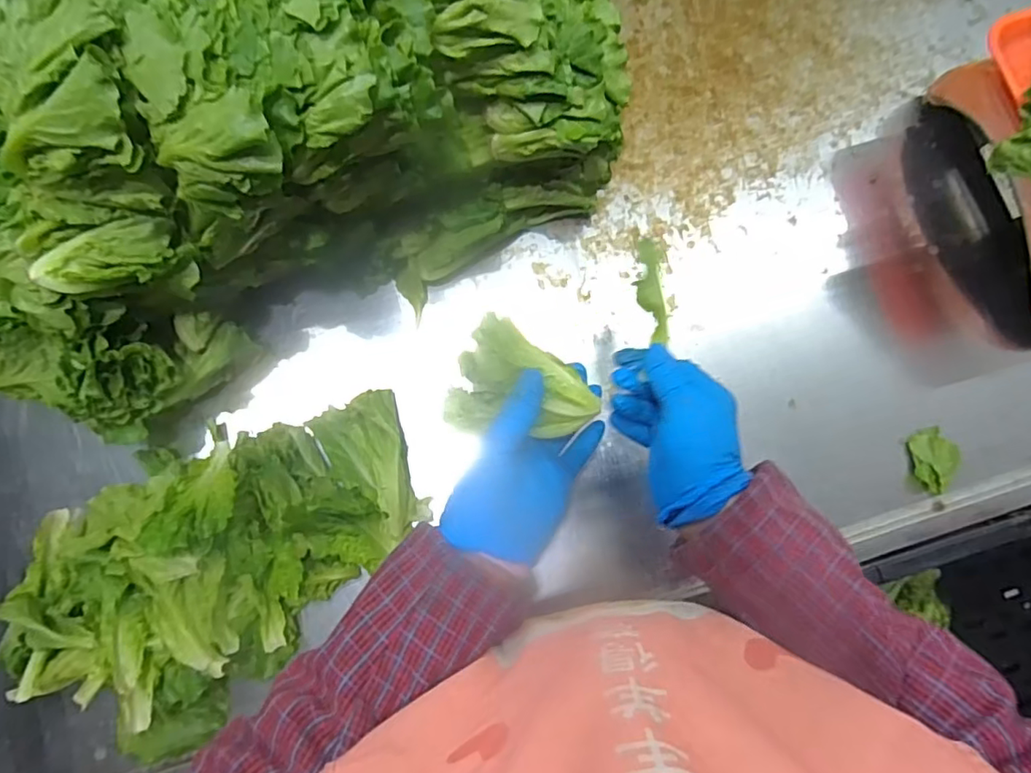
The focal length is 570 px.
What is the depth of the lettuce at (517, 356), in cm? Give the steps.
Edges: (443, 405), (602, 405)
Actual size ≈ 11.1 cm
Apparent size = 602 - 443 = 159 px
Distance = focal length × actual size / apparent size = 570 × 11.1 / 159 = 39.8 cm
